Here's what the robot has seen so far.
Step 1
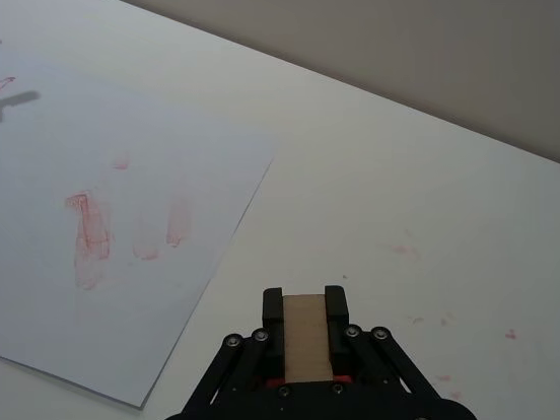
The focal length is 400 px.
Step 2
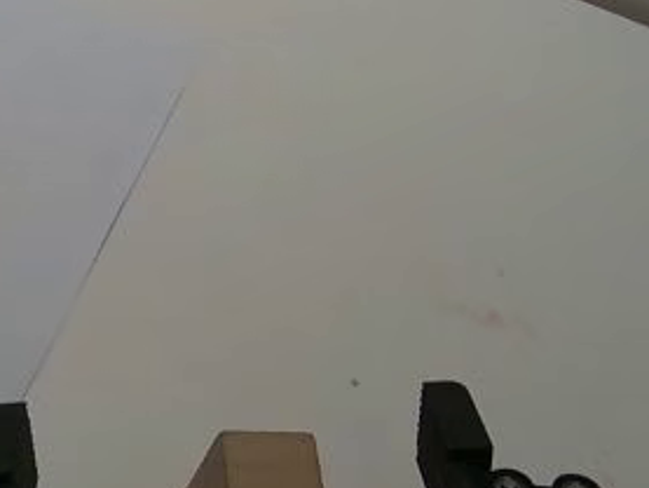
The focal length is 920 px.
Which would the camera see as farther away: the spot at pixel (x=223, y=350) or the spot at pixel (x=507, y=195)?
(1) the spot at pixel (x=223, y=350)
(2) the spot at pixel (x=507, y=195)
2
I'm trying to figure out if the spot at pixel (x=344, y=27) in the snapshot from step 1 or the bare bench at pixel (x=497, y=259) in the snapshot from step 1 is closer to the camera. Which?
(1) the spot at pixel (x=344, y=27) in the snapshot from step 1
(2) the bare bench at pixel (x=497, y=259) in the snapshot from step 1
2
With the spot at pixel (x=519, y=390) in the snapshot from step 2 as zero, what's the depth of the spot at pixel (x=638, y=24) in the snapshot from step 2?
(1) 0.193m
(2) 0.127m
2
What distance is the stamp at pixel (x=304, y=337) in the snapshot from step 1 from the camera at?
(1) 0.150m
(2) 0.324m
1
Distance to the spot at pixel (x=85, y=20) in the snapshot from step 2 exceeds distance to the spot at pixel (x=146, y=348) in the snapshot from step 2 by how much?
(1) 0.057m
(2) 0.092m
1
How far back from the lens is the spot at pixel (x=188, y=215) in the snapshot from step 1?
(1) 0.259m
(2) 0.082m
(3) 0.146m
1
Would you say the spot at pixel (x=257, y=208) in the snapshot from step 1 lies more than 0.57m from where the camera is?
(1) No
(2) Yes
1
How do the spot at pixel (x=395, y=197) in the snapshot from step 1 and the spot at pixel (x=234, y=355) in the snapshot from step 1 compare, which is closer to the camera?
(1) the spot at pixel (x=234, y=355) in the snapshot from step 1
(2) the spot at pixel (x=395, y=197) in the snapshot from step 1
1
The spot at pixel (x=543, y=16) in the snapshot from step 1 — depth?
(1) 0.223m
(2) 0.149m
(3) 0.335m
3
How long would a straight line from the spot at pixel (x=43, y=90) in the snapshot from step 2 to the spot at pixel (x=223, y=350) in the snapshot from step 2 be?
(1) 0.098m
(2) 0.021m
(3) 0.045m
1
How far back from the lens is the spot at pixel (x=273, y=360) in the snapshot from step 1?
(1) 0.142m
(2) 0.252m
1
